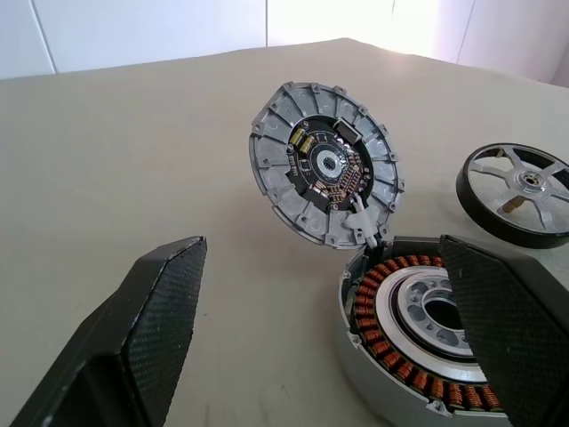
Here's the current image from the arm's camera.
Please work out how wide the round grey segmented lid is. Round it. about 8cm
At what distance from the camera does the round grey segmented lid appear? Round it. about 16cm
